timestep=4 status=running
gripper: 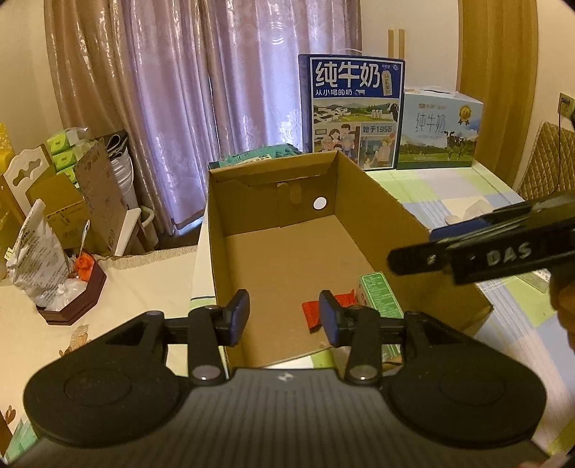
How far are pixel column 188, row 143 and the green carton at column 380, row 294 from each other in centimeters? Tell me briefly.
Straight line: 145.0 cm.
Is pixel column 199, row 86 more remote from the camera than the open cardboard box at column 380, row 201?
yes
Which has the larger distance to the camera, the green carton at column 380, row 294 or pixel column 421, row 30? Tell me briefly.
The farther one is pixel column 421, row 30.
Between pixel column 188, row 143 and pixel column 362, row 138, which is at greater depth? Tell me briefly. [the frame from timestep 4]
Pixel column 188, row 143, by depth.
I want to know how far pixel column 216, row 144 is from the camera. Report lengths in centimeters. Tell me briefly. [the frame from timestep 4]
The depth is 144.5 cm.
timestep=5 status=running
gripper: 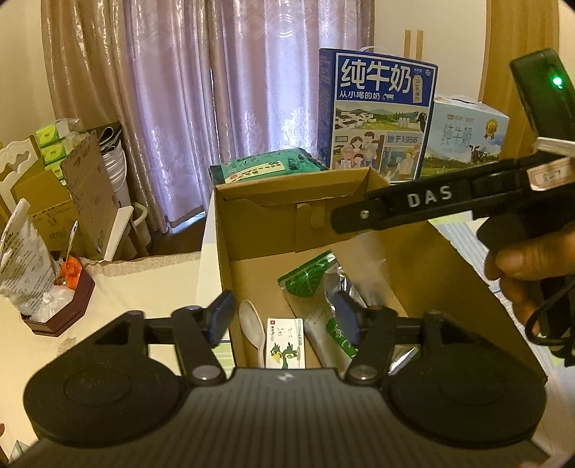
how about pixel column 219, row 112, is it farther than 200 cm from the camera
no
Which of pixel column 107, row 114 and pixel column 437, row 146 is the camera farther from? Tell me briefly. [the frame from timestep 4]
Probably pixel column 107, row 114.
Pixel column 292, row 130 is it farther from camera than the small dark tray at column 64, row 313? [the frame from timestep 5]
yes
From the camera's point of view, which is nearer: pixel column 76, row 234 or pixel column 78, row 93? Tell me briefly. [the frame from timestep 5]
That would be pixel column 76, row 234.
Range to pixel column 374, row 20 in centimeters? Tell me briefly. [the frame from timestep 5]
Maybe 100.5 cm.
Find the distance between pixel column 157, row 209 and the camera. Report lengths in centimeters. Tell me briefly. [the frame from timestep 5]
It's about 144.6 cm away.
